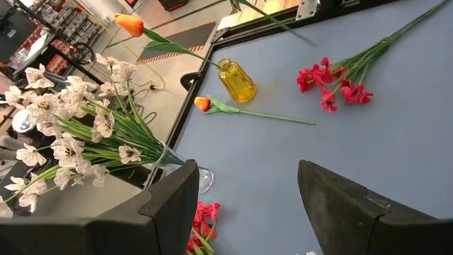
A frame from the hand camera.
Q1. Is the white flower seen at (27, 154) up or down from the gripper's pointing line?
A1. down

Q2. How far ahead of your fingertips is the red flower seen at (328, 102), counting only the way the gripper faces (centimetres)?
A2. ~31.9 centimetres

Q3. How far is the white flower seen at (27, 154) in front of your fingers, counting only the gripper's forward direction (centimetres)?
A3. ~14.9 centimetres

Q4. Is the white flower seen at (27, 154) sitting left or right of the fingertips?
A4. left

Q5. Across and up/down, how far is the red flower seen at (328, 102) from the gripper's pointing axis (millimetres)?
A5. 173 millimetres to the right / 42 millimetres down

